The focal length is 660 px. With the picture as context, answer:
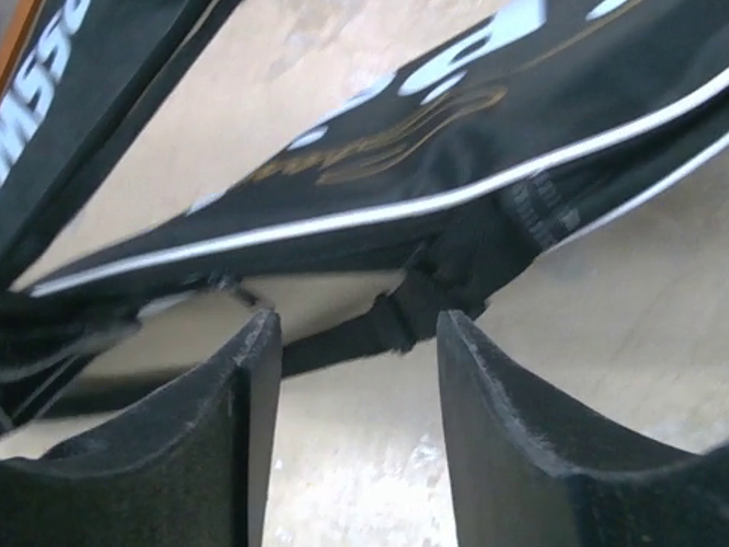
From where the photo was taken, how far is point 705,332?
313 millimetres

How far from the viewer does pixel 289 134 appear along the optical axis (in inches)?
17.86

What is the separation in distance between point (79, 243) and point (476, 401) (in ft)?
1.77

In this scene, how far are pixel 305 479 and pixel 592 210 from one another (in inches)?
12.51

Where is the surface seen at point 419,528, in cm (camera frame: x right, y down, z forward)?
(3.2, 14.7, 38.4)

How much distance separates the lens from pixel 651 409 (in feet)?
1.06

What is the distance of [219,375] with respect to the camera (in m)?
0.10

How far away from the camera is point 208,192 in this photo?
491mm

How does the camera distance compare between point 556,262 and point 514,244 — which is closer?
point 514,244

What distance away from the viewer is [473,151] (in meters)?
0.18

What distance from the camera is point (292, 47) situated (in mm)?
458

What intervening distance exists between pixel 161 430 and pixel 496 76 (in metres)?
0.17

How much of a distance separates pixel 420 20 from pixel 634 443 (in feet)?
1.23

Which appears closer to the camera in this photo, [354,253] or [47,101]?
[354,253]

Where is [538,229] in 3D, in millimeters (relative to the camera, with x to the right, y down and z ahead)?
(44, -11, 166)

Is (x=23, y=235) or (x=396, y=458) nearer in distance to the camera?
(x=396, y=458)

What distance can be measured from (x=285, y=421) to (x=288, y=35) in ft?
0.88

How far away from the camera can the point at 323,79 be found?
1.450 feet

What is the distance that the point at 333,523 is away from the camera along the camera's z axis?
413 mm

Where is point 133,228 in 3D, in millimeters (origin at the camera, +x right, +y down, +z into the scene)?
(-188, -37, 531)

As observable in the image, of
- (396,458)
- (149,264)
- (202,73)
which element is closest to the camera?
(149,264)

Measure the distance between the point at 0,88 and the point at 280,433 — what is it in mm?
442

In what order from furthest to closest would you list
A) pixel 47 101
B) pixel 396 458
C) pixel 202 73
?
pixel 47 101 > pixel 202 73 > pixel 396 458
